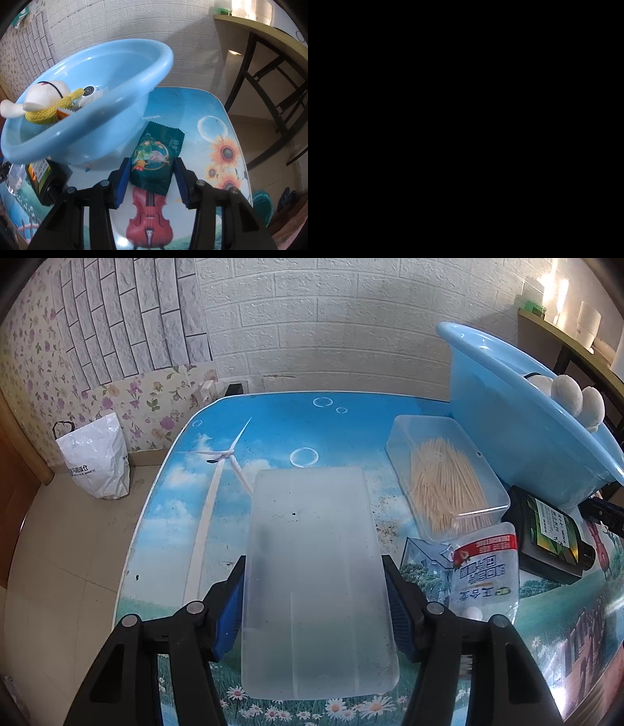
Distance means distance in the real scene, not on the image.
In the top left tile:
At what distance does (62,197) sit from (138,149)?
0.09m

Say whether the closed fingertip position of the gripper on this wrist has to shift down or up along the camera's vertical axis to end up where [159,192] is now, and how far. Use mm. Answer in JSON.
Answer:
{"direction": "down", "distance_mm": 26}

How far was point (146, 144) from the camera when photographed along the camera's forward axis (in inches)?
5.17

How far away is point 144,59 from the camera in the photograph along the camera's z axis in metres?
0.15

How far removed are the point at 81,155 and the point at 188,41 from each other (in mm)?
605

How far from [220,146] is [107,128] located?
0.449ft

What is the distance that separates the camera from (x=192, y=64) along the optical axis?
1.751 feet

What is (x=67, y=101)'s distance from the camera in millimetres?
104

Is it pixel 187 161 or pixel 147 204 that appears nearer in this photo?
pixel 147 204

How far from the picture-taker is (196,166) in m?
0.12

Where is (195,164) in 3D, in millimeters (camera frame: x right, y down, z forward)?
(49, 40, 127)

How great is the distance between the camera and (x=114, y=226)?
0.284 feet

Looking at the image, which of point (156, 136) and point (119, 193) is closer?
point (119, 193)

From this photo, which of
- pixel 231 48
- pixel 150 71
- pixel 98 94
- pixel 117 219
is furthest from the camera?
pixel 231 48

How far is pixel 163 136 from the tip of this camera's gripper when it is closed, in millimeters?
33

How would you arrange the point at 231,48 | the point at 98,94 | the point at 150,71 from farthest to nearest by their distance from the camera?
1. the point at 231,48
2. the point at 98,94
3. the point at 150,71

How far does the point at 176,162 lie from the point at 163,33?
564 millimetres

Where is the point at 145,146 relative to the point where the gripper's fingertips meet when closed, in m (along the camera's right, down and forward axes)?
(-0.009, -0.018, 0.000)

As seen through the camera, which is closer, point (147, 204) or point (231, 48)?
point (147, 204)

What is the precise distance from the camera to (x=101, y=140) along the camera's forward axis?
93 millimetres

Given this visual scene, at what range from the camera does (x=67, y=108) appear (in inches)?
4.28

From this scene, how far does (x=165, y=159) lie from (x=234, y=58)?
0.68 metres

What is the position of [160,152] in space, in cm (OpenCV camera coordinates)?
(0.9, 2.5, 12.4)

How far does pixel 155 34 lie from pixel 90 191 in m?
0.60

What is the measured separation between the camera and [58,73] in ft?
0.55

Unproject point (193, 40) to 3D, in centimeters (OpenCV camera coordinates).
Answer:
(19.1, -42.2, 42.3)

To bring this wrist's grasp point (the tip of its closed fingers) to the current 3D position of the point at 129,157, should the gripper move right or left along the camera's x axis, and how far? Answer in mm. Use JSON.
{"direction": "left", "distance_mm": 28}
